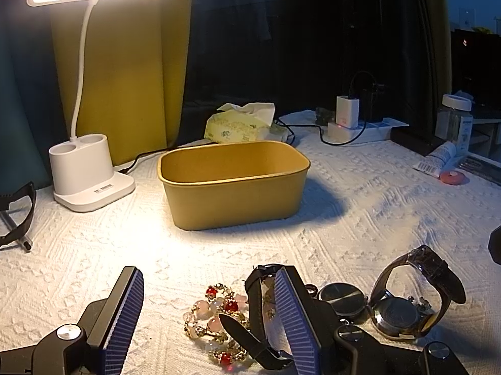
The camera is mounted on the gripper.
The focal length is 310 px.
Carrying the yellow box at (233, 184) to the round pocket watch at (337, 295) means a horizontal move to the right in the frame.
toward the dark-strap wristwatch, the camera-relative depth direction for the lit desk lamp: closer
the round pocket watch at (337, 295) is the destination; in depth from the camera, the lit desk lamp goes closer
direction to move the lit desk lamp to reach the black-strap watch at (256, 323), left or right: right
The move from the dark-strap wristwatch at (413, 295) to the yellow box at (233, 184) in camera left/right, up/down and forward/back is 14.4 cm to the left, 9.2 cm up and 9.2 cm forward.
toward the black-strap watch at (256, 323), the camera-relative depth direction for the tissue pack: closer
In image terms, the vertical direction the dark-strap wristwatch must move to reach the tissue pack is up.
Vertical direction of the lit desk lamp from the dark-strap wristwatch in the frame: up
